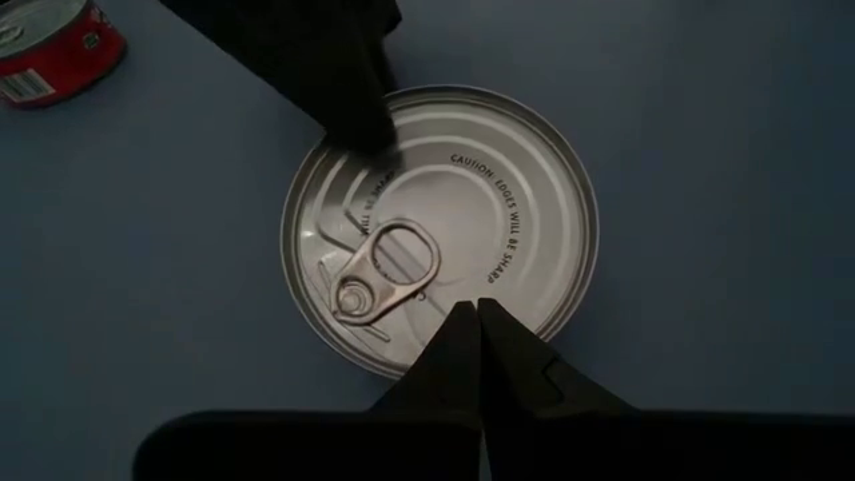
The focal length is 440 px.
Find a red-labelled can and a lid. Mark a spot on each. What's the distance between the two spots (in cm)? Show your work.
Red-labelled can: at (70, 64), depth ≈ 21.4 cm
Lid: at (437, 225), depth ≈ 13.4 cm
Offset across the image ≈ 19.9 cm
Depth offset = 21.4 - 13.4 = 8.0 cm
Distance = sqrt(offset across the image^2 + depth offset^2) = sqrt(19.9^2 + 8.0^2) = 21.4 cm
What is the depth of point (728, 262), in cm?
12.7
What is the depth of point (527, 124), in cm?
13.4
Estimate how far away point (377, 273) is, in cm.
12.8
